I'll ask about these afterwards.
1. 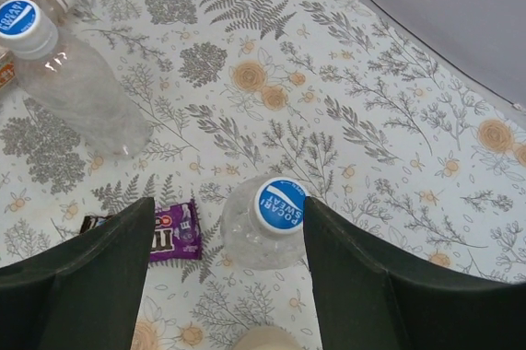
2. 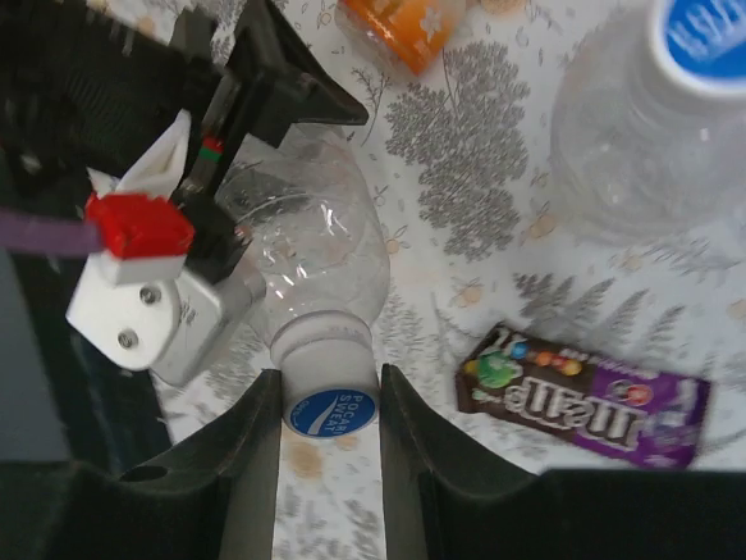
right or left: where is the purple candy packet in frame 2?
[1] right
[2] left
[1]
